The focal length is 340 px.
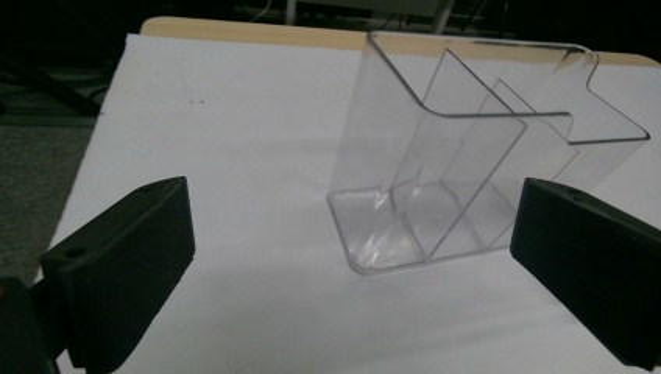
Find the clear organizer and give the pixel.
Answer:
[468, 164]

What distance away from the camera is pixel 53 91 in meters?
0.98

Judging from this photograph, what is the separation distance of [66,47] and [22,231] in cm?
68.1

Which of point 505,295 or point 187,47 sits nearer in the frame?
point 505,295

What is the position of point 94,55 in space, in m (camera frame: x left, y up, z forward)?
(0.814, 0.455, 1.160)

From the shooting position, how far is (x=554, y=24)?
117.2 cm

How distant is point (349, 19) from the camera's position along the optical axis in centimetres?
194.6

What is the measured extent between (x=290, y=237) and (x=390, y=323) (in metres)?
0.07

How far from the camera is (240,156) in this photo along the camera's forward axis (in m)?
0.22

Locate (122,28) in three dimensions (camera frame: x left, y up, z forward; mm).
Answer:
(759, 580, 1230)

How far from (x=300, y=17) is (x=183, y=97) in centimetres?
181.2

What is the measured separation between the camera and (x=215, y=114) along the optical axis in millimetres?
247

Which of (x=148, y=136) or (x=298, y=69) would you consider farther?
(x=298, y=69)

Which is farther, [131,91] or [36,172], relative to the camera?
[36,172]

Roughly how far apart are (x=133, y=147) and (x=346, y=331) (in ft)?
0.55

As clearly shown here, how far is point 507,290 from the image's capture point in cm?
18.5

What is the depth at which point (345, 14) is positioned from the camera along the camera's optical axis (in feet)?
6.32

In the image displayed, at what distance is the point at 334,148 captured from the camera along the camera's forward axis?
0.799 ft
